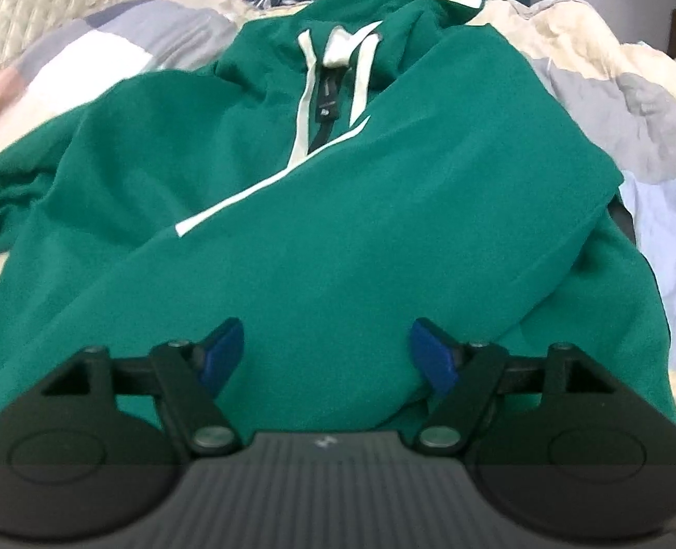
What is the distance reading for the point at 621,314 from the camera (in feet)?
0.472

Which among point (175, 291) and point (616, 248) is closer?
point (616, 248)

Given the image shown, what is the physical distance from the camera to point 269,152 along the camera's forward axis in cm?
35.1

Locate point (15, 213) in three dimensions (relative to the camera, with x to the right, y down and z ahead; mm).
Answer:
(-355, -58, 311)

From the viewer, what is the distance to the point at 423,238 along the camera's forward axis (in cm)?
19.4

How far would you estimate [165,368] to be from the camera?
82 mm

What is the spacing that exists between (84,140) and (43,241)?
10.6 centimetres

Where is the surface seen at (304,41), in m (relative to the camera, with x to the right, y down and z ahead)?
(-0.038, -0.270, 0.389)

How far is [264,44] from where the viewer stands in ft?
1.335

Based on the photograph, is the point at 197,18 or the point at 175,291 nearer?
the point at 175,291

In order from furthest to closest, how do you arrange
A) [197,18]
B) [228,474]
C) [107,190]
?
1. [197,18]
2. [107,190]
3. [228,474]

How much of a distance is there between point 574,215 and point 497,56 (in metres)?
0.207

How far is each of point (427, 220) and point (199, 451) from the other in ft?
0.555

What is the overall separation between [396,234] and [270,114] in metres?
0.270

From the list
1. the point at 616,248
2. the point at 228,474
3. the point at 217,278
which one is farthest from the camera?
the point at 217,278

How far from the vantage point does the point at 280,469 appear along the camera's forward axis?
2.07 inches

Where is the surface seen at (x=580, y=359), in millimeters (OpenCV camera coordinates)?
(58, 22, 79)

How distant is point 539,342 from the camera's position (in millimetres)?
160

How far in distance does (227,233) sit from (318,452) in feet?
0.659

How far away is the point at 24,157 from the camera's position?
290mm

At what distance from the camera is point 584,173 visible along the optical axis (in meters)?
0.186

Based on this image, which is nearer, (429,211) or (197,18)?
(429,211)

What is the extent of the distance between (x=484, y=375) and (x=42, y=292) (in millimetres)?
335
